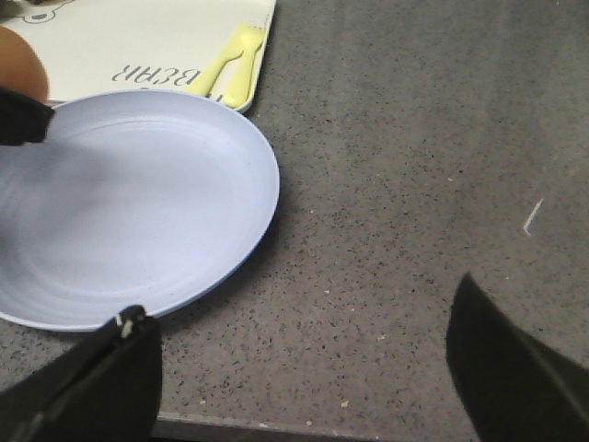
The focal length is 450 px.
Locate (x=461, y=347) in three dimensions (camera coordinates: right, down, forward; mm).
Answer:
(40, 32, 107)

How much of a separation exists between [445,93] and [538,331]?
259 millimetres

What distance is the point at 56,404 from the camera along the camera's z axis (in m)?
0.073

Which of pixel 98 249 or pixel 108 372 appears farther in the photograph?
pixel 98 249

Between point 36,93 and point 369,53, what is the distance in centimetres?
35.3

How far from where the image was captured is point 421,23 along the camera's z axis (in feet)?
1.830

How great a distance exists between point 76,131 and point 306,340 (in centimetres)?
26.2

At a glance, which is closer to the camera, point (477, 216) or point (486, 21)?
point (477, 216)

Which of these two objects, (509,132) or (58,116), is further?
(509,132)

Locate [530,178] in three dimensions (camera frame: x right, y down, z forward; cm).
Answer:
(20.1, -2.7, 38.4)

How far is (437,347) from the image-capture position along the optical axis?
283 mm

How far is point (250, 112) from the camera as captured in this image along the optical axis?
433mm

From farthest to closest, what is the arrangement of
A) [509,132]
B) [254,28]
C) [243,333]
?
[254,28], [509,132], [243,333]

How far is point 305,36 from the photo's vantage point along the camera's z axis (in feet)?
1.734

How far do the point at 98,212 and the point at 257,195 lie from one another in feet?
0.402

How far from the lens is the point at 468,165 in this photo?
39.2cm

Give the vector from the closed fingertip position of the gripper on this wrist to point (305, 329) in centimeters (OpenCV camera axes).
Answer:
(0.6, 4.4, 17.2)

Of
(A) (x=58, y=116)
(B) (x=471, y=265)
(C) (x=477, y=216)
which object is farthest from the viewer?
(A) (x=58, y=116)

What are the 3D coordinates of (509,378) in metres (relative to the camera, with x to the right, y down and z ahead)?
(0.041, 0.032, 0.086)

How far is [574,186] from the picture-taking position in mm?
379

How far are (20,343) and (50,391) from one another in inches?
9.66

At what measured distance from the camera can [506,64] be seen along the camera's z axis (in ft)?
1.640

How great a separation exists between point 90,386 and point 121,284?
0.235 meters

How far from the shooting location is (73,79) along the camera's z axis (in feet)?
1.484

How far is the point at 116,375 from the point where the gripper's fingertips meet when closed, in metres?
0.045

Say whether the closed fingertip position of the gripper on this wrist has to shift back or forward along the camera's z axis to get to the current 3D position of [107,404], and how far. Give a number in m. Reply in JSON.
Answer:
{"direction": "back", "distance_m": 0.027}

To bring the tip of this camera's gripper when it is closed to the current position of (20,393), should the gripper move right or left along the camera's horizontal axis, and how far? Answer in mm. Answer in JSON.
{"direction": "left", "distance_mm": 48}
